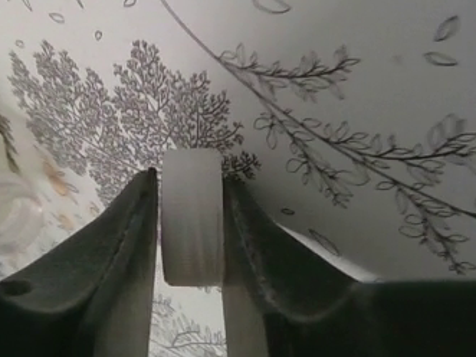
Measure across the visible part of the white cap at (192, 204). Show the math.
Actual span ≈ 3.4 cm
Edge pixels: (192, 148), (192, 285)
Span in pixels = 285 − 148 = 137 px
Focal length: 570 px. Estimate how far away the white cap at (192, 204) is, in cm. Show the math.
Distance from the camera = focal length × actual span ÷ span in pixels = 570 × 3.4 ÷ 137 = 14.1 cm
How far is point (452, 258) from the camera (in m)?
0.109
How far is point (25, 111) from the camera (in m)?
0.223
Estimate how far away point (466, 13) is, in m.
0.084
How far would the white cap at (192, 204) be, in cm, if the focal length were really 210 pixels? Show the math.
Distance from the camera = focal length × actual span ÷ span in pixels = 210 × 3.4 ÷ 137 = 5.2 cm
